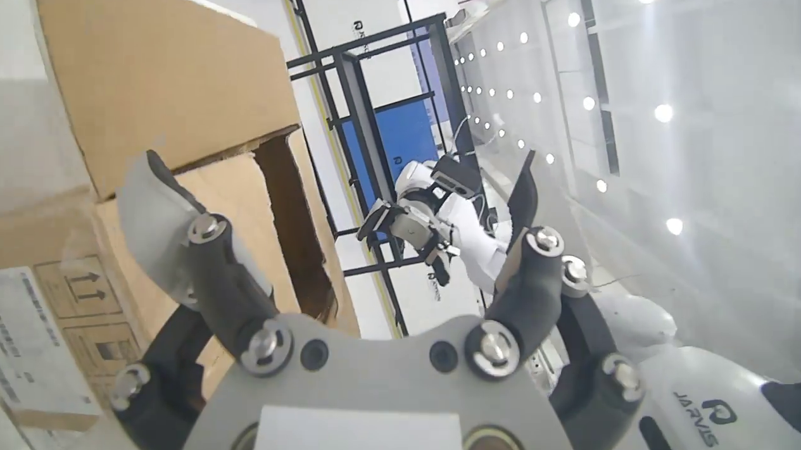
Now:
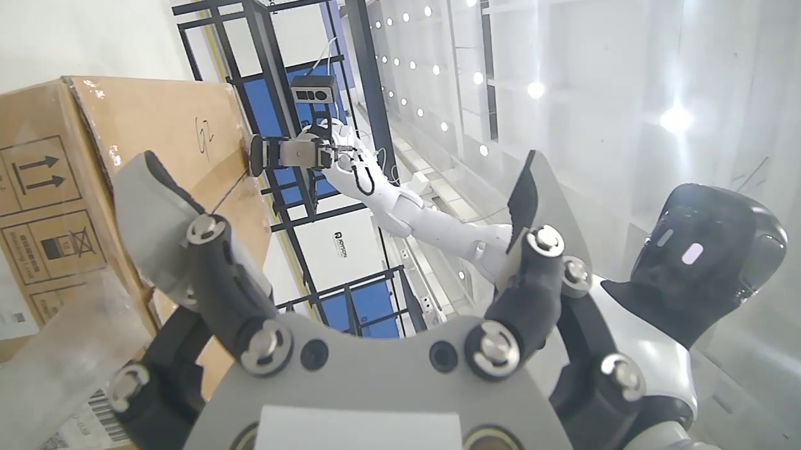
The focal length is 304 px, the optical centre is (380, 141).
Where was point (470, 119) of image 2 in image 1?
[582, 151]
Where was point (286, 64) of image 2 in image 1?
[374, 105]
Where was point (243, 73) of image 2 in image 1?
[340, 114]
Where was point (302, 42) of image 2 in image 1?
[395, 81]
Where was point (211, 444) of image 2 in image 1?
on the gripper
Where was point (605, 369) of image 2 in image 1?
on the gripper
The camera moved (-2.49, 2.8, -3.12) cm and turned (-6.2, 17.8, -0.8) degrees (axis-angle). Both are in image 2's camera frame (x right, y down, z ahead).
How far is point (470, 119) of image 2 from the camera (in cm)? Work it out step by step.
In image 1: (582, 151)
Lens distortion: small
Corrected for the turn = (582, 151) rotated by (6.2, -17.8, 0.8) degrees = (466, 121)
Parallax in x = 466 − 470 = -4 px, too small to triangulate
Depth by eye ≈ 586.5 cm
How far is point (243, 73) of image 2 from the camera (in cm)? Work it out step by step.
In image 1: (340, 114)
Lens distortion: small
Corrected for the turn = (340, 114) rotated by (6.2, -17.8, 0.8) degrees = (235, 74)
Parallax in x = 235 − 243 = -8 px, too small to triangulate
Depth by eye ≈ 307.0 cm
